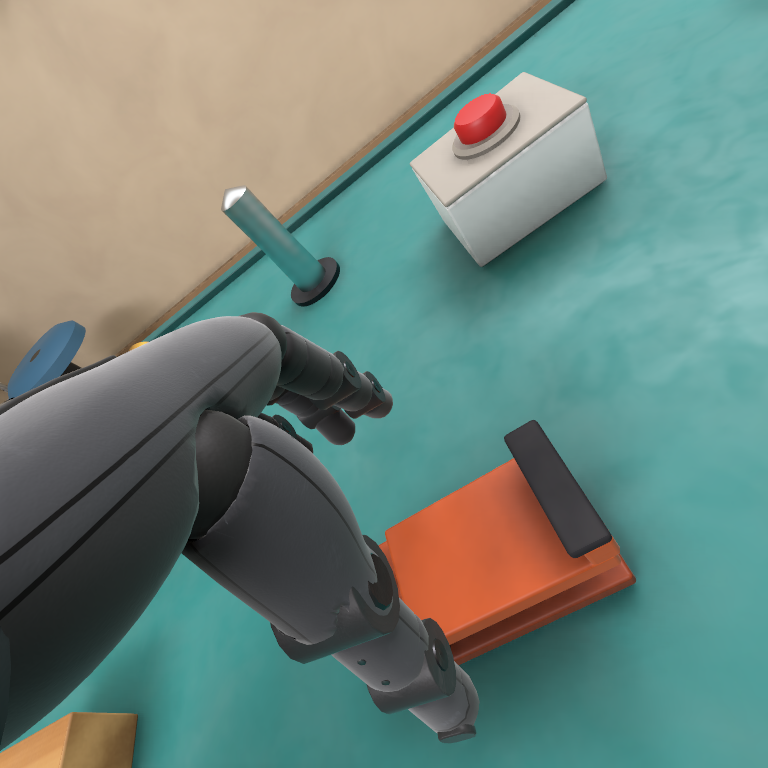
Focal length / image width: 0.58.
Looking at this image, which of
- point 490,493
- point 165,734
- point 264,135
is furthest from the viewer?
point 264,135

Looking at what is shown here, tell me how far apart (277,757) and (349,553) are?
0.232 metres

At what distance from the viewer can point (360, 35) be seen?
204.6 cm

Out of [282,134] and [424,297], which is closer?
[424,297]

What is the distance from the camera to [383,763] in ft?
0.715

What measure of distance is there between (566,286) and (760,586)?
195mm

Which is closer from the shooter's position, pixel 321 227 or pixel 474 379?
pixel 474 379

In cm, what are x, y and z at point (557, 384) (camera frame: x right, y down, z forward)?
(10.4, 0.0, 27.2)

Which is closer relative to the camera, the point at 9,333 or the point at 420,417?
the point at 420,417

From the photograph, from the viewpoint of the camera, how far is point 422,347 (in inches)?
13.91

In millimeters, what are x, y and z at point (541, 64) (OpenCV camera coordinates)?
(165, -335, 477)

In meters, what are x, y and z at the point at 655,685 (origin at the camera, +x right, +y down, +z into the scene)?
(0.107, 0.119, 0.179)

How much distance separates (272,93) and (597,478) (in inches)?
95.51

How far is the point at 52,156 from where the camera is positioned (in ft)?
6.799

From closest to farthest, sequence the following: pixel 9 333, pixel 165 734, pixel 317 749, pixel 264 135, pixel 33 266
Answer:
1. pixel 317 749
2. pixel 165 734
3. pixel 264 135
4. pixel 33 266
5. pixel 9 333

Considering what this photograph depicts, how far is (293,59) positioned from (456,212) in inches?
87.68

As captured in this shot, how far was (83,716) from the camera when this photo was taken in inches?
11.45

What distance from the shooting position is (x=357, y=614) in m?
0.095

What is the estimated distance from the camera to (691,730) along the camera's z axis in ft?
0.549

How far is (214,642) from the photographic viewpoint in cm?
31.5

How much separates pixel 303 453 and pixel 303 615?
0.033m

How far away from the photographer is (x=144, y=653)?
1.140 feet

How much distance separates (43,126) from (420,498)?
8.461 feet
